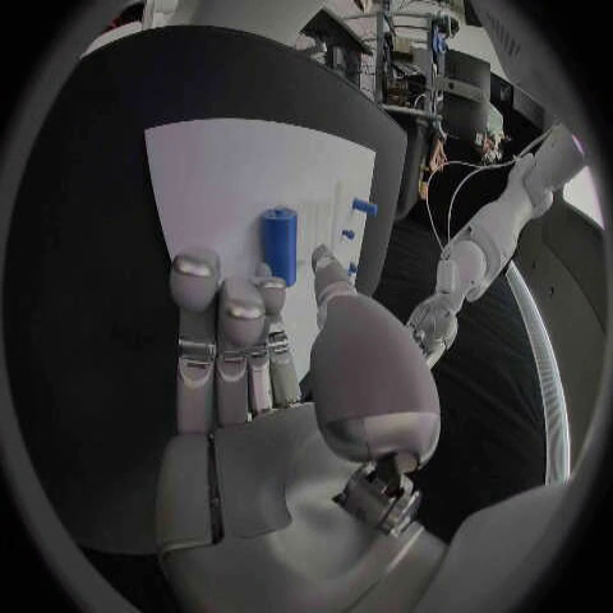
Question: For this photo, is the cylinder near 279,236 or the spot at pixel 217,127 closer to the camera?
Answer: The spot at pixel 217,127

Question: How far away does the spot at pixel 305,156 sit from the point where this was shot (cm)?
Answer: 16.5 centimeters

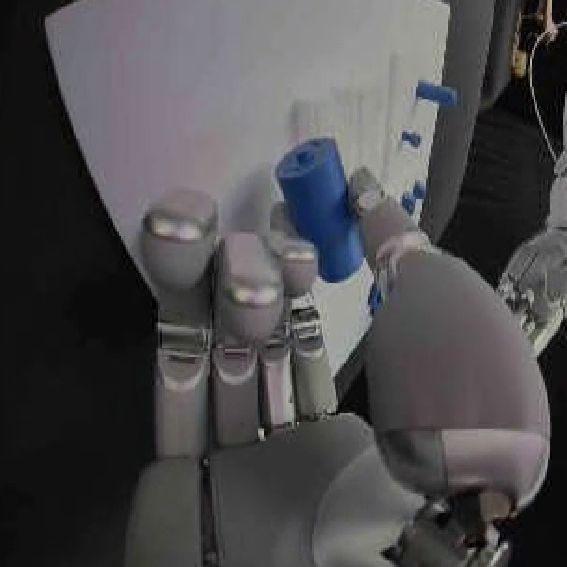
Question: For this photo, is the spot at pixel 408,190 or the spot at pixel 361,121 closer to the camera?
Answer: The spot at pixel 361,121

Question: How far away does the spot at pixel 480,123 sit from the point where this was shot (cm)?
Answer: 158.8 centimeters

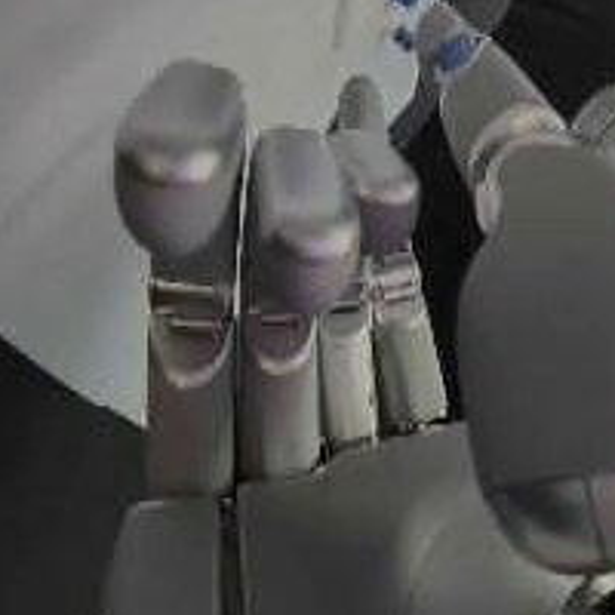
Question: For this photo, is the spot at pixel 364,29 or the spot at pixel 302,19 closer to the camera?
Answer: The spot at pixel 302,19

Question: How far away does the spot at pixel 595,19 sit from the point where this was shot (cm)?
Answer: 111.8 centimeters

